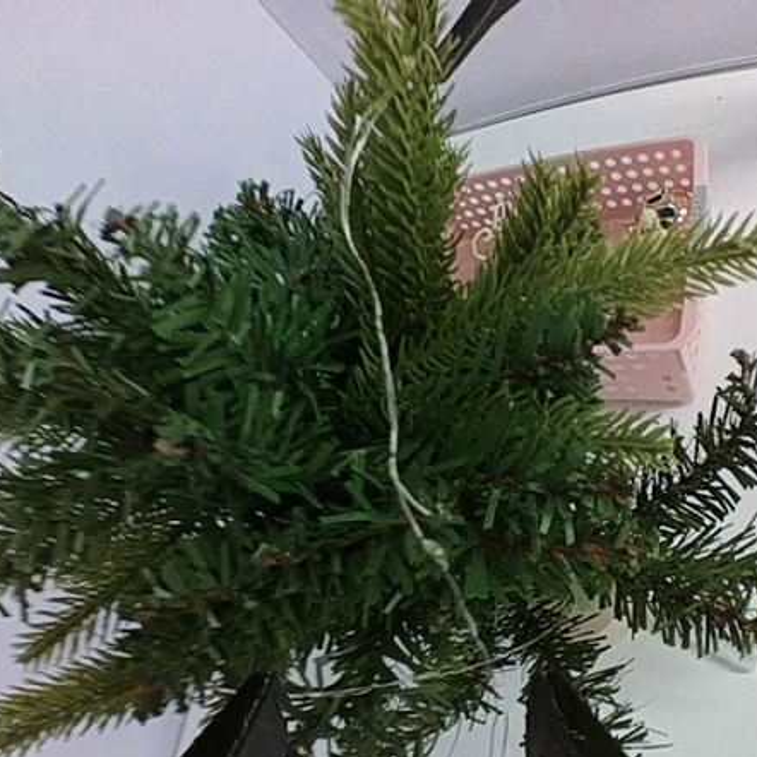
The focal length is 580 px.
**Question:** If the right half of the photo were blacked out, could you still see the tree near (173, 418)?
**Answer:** yes

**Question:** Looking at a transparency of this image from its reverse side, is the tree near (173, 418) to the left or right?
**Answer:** right

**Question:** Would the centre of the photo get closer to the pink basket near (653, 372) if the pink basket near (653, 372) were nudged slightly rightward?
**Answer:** no

